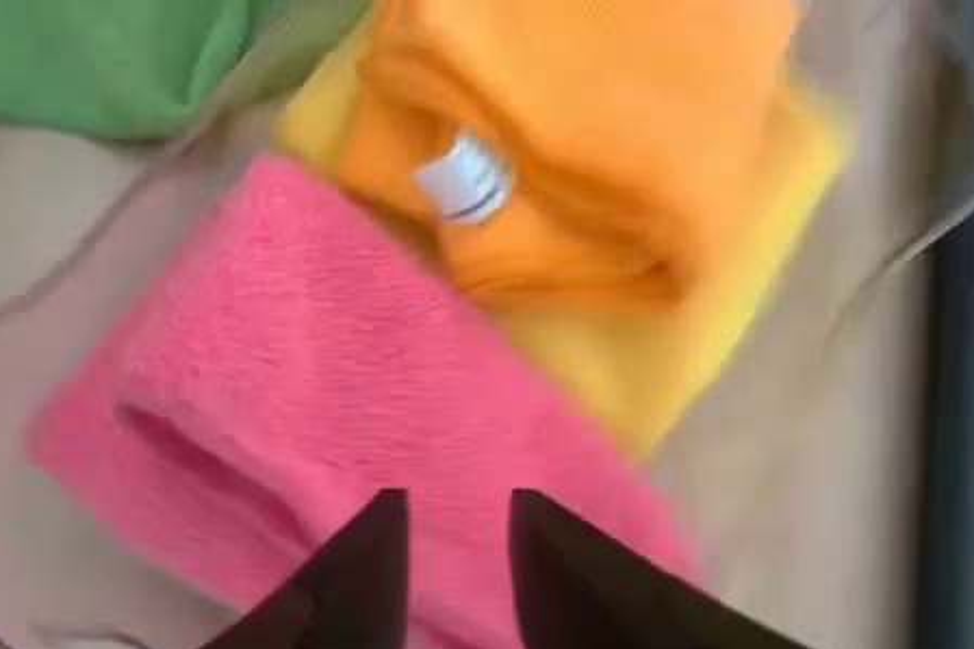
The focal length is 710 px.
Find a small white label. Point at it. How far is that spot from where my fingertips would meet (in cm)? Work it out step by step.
Where the fingertips would meet: at (467, 513), depth ~ 10.9 cm
Small white label: at (465, 179), depth ~ 16.9 cm
Forward = object depth - fingertip depth = 16.9 - 10.9 = 6.0 cm
Right of the fingertips ~ 0.5 cm
Down from the fingertips ~ -7.0 cm
Distance = sqrt(forward**2 + right**2 + down**2) = sqrt(6.0**2 + 0.5**2 + (-7.0)**2) = 9.2 cm
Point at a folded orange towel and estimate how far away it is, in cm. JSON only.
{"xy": [584, 120], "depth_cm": 17.6}
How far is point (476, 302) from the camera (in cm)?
18.1
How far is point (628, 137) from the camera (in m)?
0.18
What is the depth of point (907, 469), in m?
0.30
